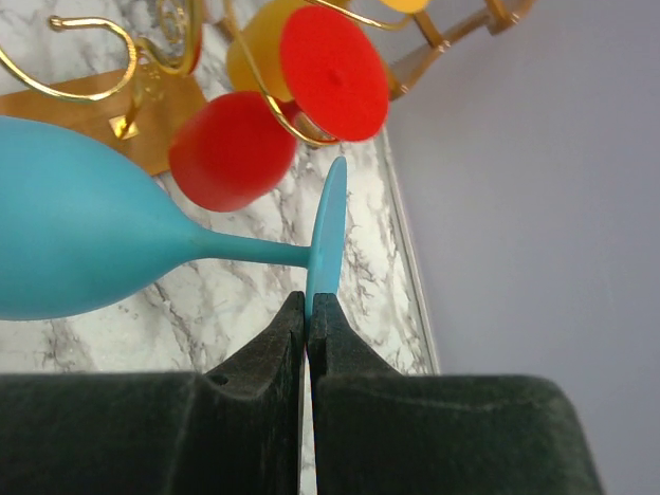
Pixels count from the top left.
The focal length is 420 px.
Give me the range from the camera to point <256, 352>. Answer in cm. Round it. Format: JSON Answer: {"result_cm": 9}
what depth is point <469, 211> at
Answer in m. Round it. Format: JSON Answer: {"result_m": 0.65}
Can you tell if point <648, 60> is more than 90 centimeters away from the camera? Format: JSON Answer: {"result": false}
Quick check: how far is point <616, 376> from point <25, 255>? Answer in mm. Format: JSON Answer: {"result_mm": 636}
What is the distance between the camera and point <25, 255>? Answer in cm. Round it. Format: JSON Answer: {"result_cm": 13}
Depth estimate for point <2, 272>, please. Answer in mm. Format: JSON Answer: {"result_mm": 131}
